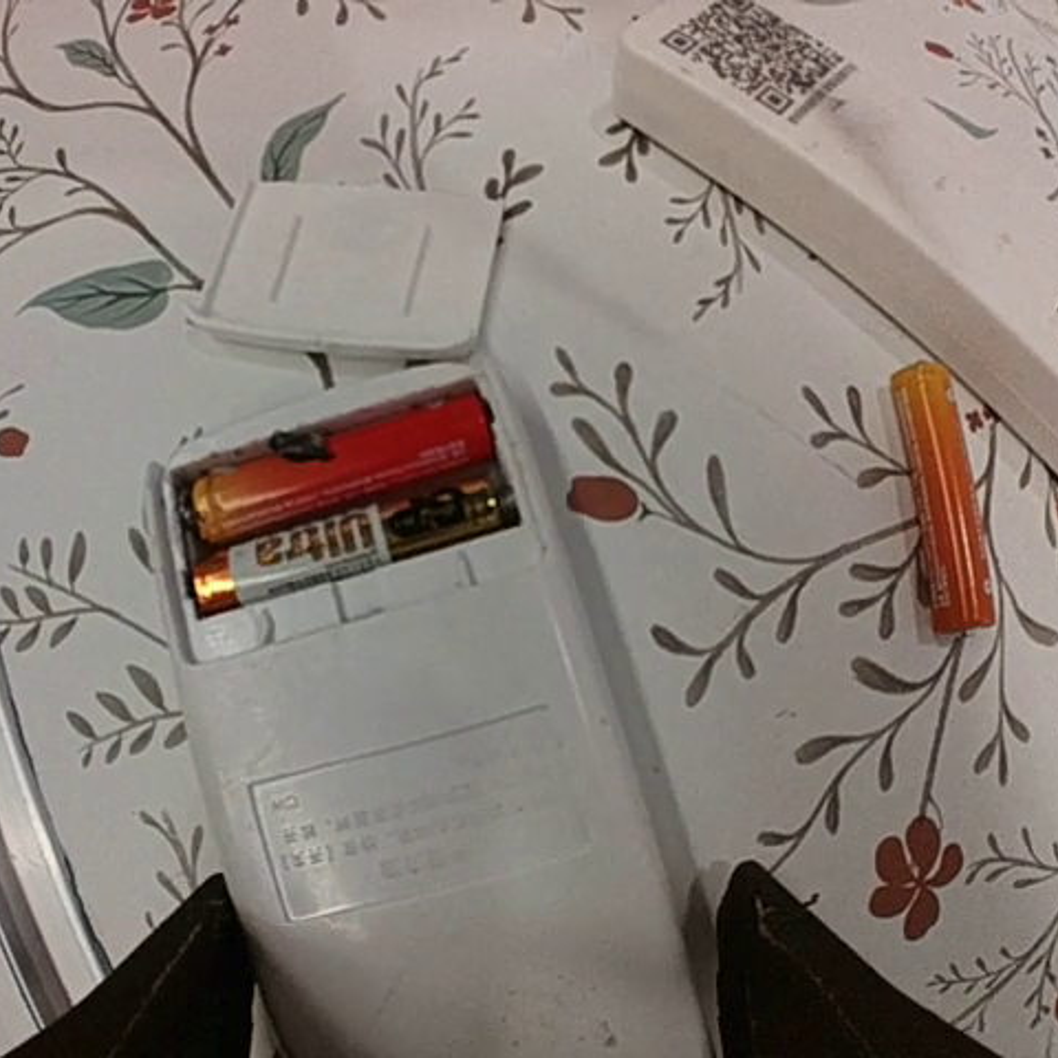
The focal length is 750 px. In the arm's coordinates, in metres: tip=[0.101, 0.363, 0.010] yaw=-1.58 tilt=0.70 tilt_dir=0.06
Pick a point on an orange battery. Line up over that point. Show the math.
Orange battery: pixel (946, 505)
Where the gripper would land: (482, 910)
Gap right in the image ≈ 0.073 m
Gap up in the image ≈ 0.054 m
Image right, in the arm's axes = (cos(yaw), sin(yaw)) = (cos(-1.58), sin(-1.58)) = (-0.009, -1.000)
Image up, in the arm's axes = (-sin(yaw), cos(yaw)) = (1.000, -0.009)
Move = gap right · image right + gap up · image up = 0.073 · (-0.009, -1.000) + 0.054 · (1.000, -0.009) = (0.053, -0.073) m
New position = tip + move = (0.101, 0.363) + (0.053, -0.073) = (0.154, 0.290) m
Length of the move = √(0.053² + (-0.073)²) = 0.090 m
Lined up already (within 0.02 m)? 0.090 ≥ 0.02, so no
